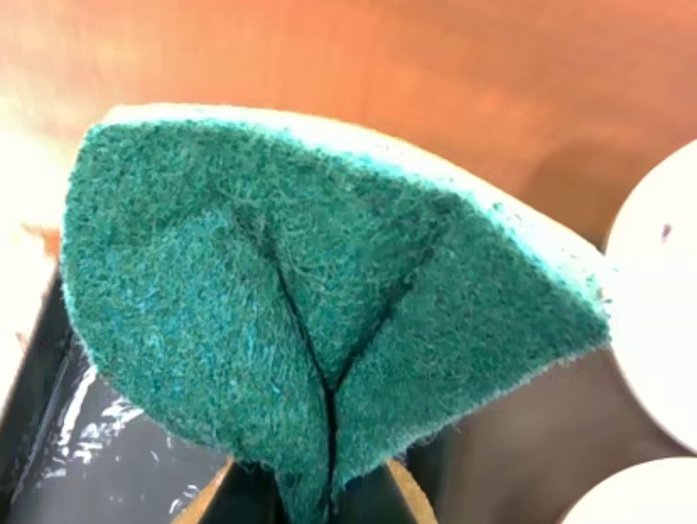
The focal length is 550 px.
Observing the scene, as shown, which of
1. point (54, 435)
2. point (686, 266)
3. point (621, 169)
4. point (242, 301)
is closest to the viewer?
point (242, 301)

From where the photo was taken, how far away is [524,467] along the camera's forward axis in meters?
0.293

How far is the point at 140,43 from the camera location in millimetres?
309

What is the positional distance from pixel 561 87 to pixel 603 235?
0.105m

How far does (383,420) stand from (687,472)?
0.304m

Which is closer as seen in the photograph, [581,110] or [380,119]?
[380,119]

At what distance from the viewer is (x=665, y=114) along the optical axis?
0.387 meters

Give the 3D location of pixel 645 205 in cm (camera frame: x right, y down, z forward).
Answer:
(16.6, -3.2, 31.7)

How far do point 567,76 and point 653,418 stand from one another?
0.725ft

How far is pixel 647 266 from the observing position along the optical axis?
0.322 metres

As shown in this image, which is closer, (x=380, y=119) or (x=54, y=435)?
(x=54, y=435)

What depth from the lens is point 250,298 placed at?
7.5cm

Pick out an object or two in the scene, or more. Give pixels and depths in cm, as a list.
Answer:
- folded green sponge [313,286]: 7.5 cm

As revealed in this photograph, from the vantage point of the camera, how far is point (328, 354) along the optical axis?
0.255ft

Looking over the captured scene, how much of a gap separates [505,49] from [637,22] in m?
0.115

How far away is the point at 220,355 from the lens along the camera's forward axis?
0.248 ft

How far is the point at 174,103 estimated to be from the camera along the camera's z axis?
0.303 meters

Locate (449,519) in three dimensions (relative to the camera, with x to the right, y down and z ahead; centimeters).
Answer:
(5.0, 12.8, 27.6)
